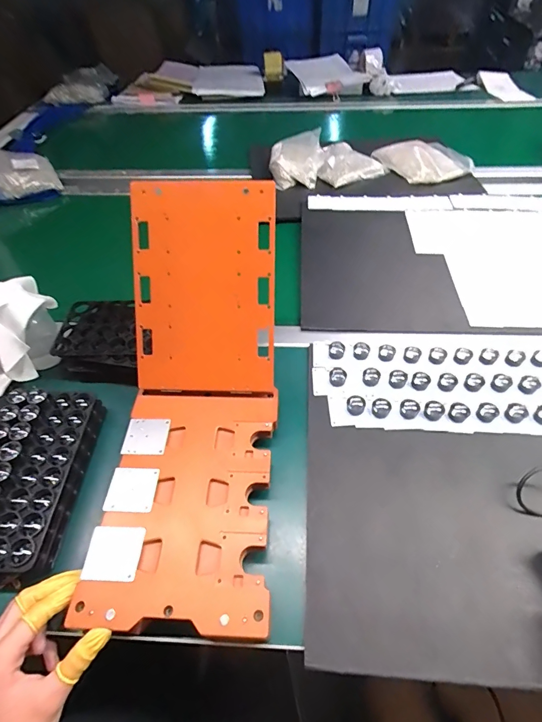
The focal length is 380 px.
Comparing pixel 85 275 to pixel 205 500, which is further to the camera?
pixel 85 275

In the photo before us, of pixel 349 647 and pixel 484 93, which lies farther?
pixel 484 93

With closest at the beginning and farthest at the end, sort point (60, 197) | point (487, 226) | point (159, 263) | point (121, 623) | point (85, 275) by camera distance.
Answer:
point (121, 623), point (159, 263), point (487, 226), point (60, 197), point (85, 275)

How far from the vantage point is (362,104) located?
3.914 ft

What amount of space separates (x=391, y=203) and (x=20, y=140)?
973 mm

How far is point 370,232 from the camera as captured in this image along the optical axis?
705mm

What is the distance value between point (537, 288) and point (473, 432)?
335 mm

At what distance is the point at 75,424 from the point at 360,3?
2469 millimetres

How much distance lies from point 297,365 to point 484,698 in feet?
2.191

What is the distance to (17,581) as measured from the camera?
36.9cm

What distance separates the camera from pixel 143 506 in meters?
0.378

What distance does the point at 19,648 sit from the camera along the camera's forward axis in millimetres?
302

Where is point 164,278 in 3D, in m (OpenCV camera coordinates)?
(-0.121, -0.094, 0.433)

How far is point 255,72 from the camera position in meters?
1.356

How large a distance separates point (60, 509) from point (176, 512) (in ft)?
0.413

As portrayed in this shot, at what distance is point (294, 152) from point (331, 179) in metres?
0.104

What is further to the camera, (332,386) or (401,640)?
(332,386)

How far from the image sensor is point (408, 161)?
830mm

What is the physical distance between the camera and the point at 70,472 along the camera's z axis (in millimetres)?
408

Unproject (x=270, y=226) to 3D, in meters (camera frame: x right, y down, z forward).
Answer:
(0.000, -0.148, 0.419)

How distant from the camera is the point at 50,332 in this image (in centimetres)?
56.0

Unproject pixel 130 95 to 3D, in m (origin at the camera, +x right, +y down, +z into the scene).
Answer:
(-0.429, -0.811, 1.165)

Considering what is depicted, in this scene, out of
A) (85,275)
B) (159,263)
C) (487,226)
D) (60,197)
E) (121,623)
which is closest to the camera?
(121,623)
